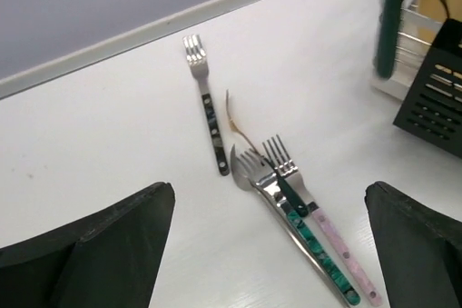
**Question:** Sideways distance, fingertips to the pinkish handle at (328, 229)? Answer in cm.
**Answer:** Right 5.5 centimetres.

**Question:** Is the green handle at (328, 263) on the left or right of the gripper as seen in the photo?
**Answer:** Right.

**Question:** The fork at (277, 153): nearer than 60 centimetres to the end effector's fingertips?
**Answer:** Yes.

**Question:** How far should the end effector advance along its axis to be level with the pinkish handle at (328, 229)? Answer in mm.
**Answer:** 94 millimetres.

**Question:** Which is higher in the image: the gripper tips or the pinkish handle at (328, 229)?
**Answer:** The gripper tips.

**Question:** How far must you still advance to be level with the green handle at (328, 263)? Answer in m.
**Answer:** 0.057 metres.

